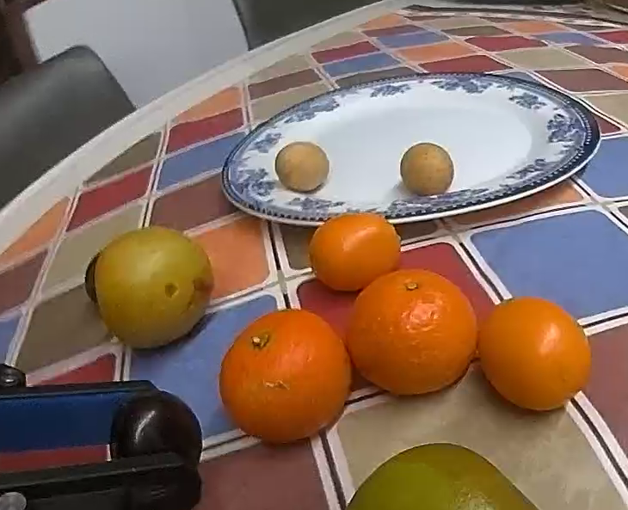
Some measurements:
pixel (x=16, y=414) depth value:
127 millimeters
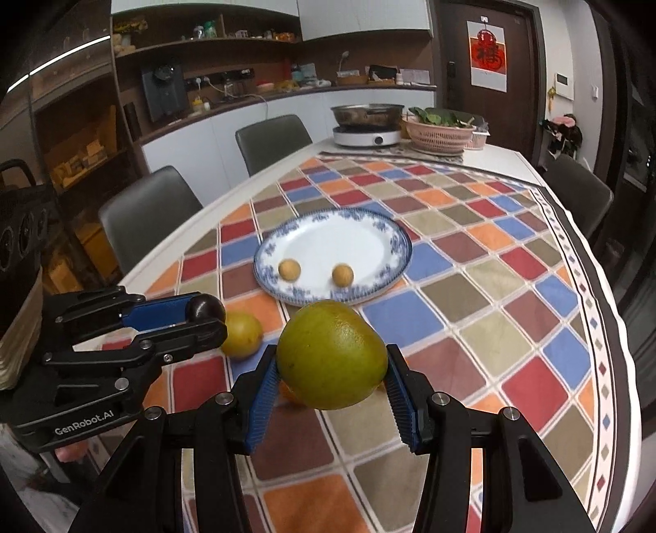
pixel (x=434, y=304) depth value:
265 millimeters
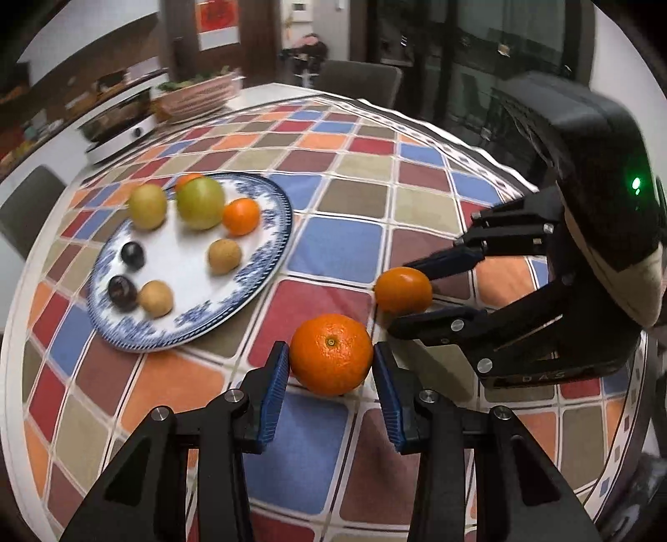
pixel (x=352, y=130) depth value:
382 millimeters
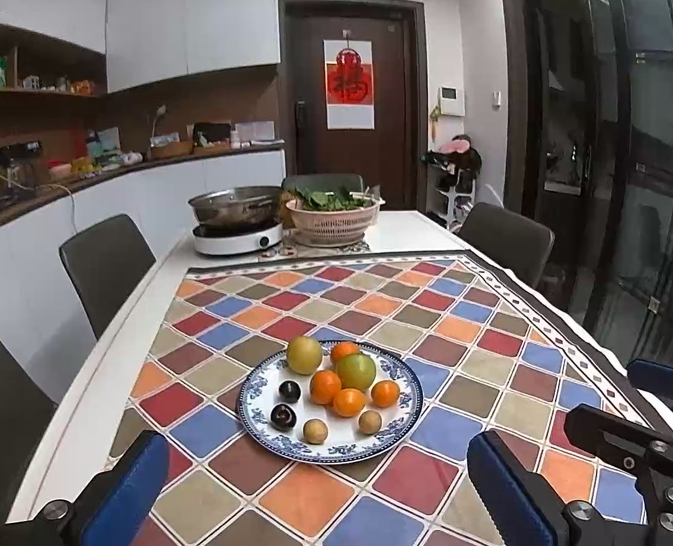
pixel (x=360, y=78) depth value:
2287 millimeters
